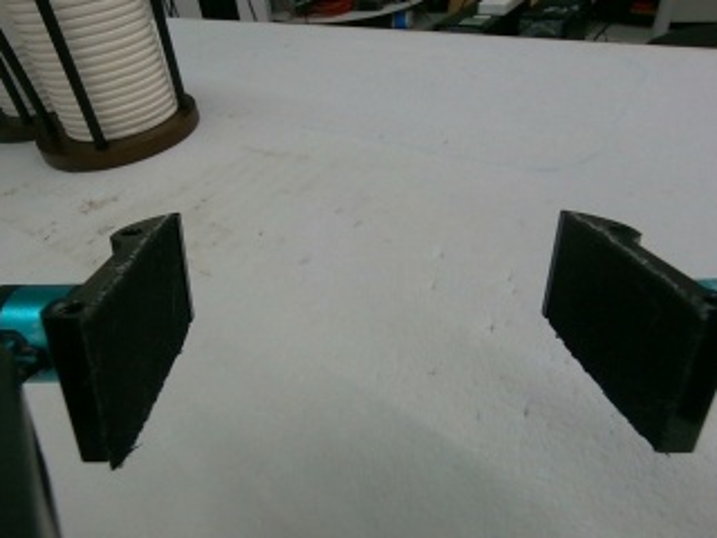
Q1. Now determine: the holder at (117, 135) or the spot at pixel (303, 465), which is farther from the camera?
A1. The holder at (117, 135).

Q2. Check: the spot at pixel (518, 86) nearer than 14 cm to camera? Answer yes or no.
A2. No.

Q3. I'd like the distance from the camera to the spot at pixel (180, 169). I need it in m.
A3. 0.280 m.

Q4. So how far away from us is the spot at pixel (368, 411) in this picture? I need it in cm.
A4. 14.5 cm.

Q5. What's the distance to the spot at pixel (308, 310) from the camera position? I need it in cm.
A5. 18.0 cm.

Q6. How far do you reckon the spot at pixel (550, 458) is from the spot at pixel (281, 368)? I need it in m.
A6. 0.083 m.

